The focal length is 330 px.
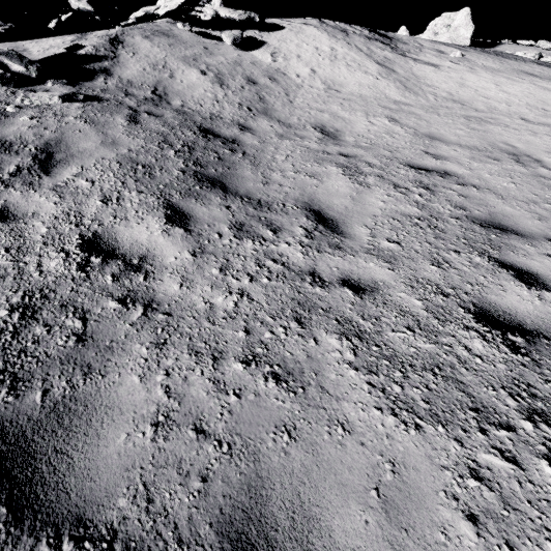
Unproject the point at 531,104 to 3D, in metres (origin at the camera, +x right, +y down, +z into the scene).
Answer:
(8.06, -5.43, 10.95)

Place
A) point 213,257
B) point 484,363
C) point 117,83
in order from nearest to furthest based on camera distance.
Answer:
point 484,363
point 213,257
point 117,83

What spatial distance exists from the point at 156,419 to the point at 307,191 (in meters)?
4.11

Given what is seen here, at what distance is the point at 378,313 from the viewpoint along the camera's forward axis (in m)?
3.26

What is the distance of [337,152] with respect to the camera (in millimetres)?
6897

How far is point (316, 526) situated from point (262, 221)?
134 inches

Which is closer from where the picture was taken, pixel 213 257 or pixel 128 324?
pixel 128 324

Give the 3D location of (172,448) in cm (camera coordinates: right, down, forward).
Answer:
(-64, 107, 202)

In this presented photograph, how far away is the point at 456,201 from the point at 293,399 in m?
4.57

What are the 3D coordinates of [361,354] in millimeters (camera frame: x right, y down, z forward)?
(711, 659, 2827)

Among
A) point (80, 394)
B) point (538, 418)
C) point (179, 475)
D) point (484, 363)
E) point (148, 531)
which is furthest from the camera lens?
point (484, 363)

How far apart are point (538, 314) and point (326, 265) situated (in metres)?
2.09

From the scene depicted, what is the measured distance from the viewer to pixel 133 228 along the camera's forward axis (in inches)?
150

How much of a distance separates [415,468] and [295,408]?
80 cm

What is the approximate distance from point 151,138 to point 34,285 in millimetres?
3880

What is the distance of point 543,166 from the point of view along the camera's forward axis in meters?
7.11

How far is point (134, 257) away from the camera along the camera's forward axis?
348 cm

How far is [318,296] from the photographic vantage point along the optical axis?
3.37 meters

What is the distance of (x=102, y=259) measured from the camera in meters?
3.40

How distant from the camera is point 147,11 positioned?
12.9 m

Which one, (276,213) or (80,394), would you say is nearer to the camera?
(80,394)

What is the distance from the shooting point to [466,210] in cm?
519
